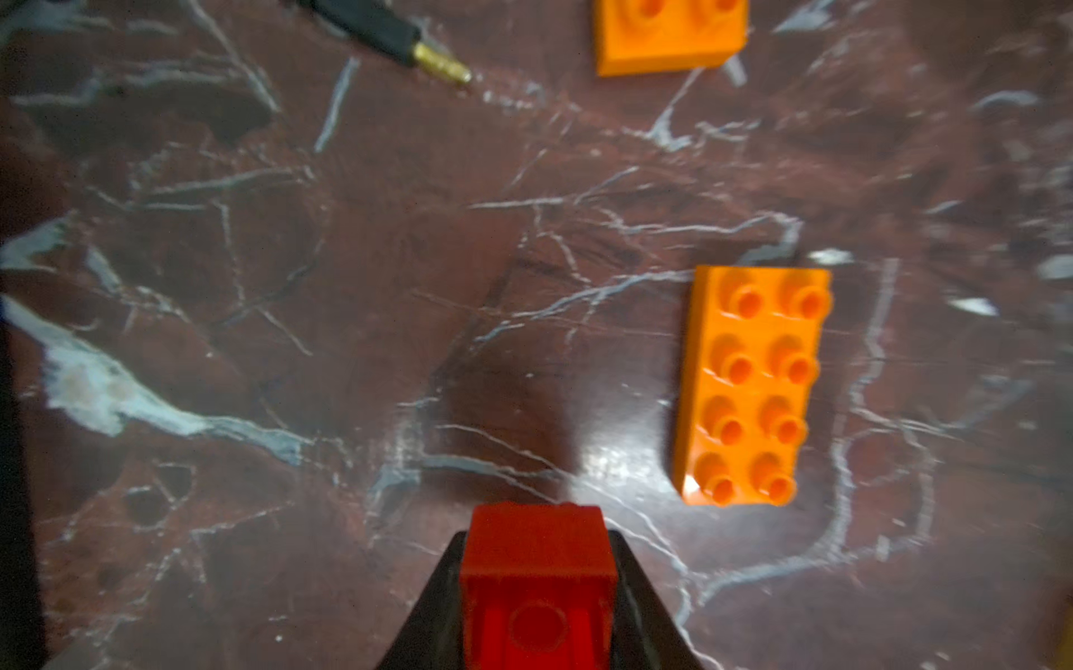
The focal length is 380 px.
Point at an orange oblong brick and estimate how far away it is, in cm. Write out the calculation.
Location: (753, 383)
Edge pixels: (734, 505), (765, 268)
Size in the image = sqrt((765 - 734)^2 + (505 - 268)^2) = 239 px
Actual size ≈ 6.0 cm
Depth = focal length * actual size / size in the image = 380 * 6.0 / 239 = 9.5 cm
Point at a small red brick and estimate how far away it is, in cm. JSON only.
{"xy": [537, 579], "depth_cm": 7.2}
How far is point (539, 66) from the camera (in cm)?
9.0
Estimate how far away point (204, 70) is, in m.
0.086
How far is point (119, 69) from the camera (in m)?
0.085
